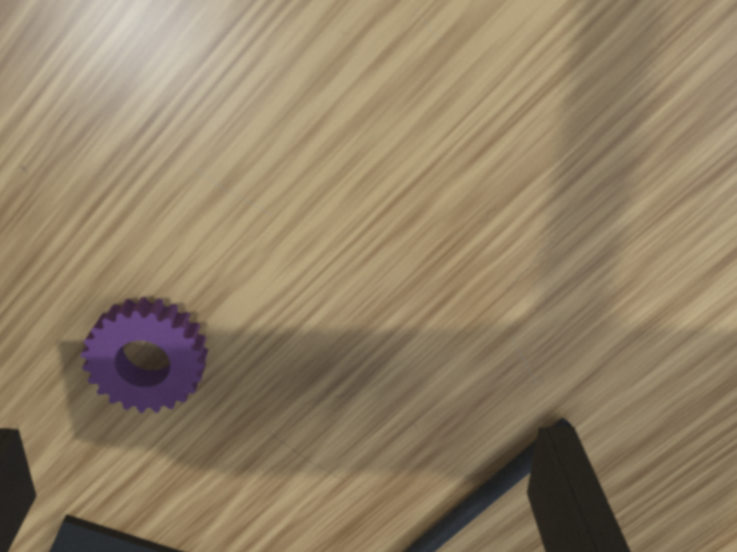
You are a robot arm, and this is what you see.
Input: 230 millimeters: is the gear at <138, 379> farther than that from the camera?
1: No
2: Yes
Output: 1
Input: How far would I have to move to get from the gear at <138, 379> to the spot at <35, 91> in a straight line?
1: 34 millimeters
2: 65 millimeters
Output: 2
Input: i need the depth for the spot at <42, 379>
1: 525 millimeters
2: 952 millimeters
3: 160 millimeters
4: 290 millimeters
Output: 3
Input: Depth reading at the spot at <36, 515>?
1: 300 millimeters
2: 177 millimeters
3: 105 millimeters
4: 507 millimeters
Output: 2
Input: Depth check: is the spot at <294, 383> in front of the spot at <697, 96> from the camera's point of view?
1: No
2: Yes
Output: 1
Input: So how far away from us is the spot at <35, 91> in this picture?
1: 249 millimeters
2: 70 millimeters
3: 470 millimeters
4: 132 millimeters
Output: 4
